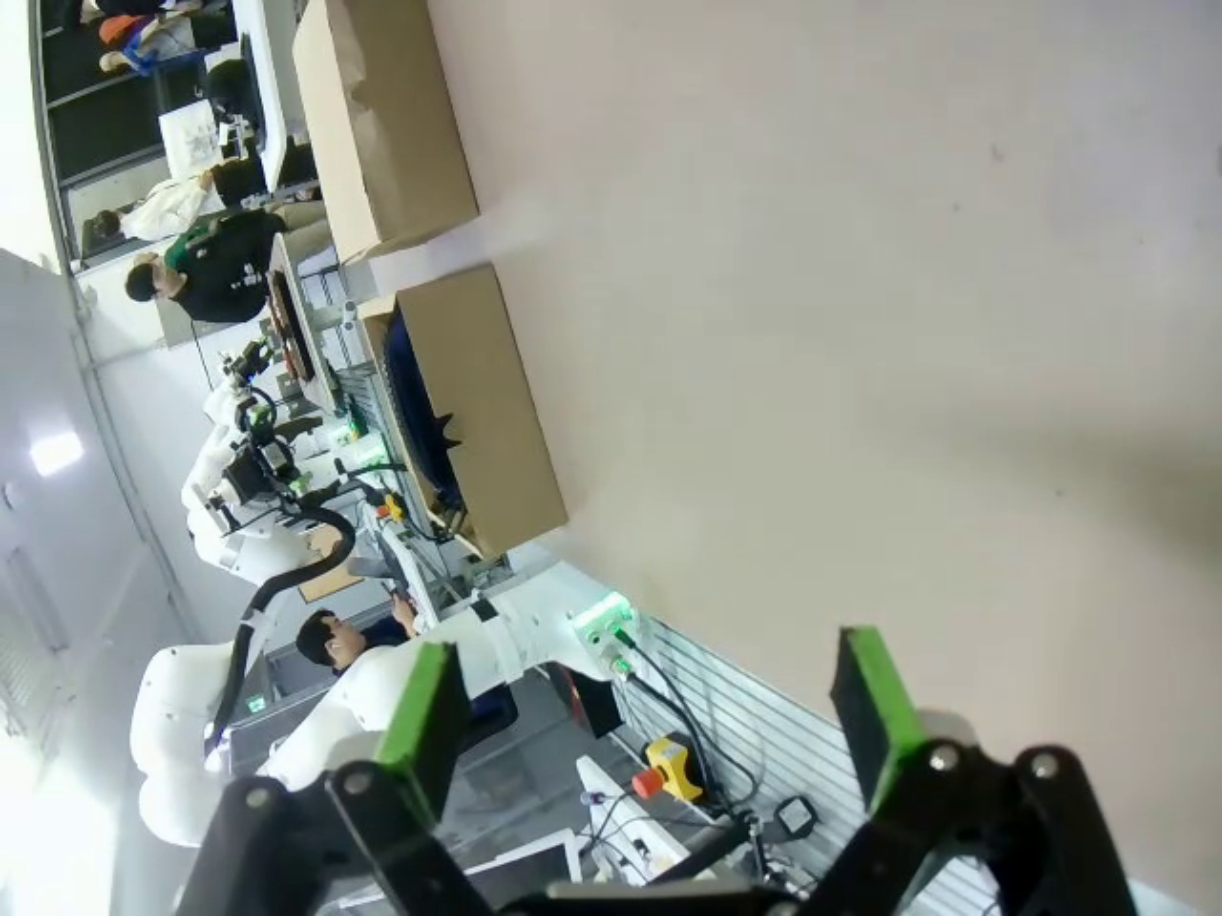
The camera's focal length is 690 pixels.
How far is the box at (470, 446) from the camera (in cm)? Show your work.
Real size ~ 23.5 cm
Endpoints: (422, 286), (503, 552)
Size in pixels = sqrt((503 - 422)**2 + (552 - 286)**2) = 278 px
Depth = focal length * real size / size in pixels = 690 * 23.5 / 278 = 58.3 cm
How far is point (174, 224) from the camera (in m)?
3.345
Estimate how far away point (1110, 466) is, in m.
0.185
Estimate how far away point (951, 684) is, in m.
0.284
